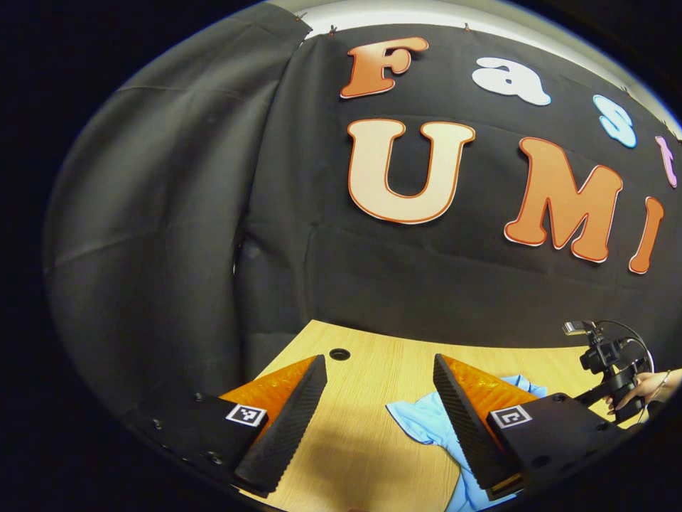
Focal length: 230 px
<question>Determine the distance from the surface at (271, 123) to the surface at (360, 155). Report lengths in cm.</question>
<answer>28.2</answer>
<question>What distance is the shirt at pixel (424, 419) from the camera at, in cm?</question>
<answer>31.6</answer>
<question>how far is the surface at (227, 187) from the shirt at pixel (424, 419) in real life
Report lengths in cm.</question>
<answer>72.4</answer>
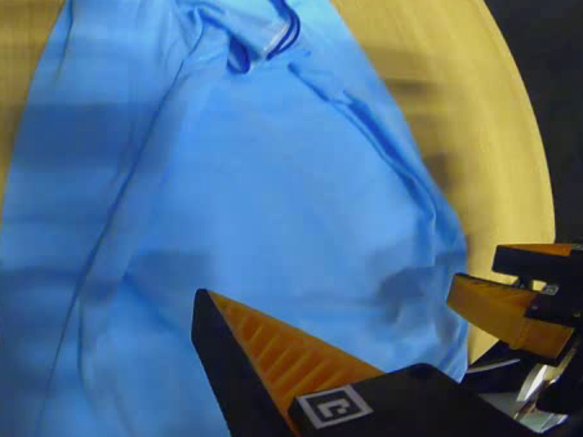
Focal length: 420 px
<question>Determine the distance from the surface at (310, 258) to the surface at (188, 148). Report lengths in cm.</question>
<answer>9.6</answer>
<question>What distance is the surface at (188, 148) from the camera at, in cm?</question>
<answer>19.8</answer>
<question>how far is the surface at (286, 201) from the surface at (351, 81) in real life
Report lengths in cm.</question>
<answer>11.7</answer>
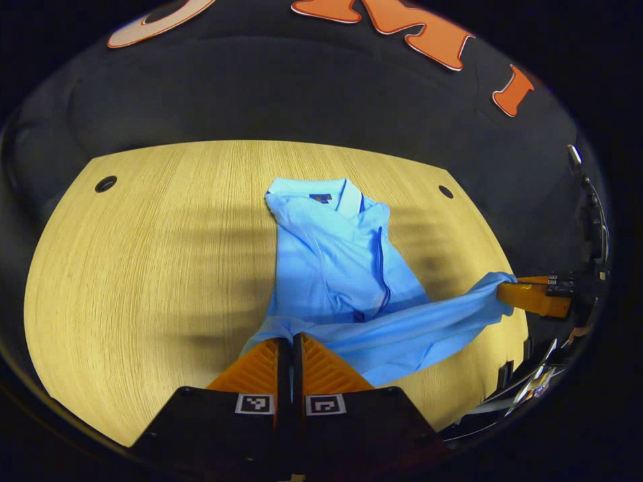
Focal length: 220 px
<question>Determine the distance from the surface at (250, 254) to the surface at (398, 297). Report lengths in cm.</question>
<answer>21.8</answer>
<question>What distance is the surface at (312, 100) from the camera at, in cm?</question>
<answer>34.1</answer>
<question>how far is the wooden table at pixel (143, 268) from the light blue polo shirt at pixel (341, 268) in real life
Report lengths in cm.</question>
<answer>28.0</answer>
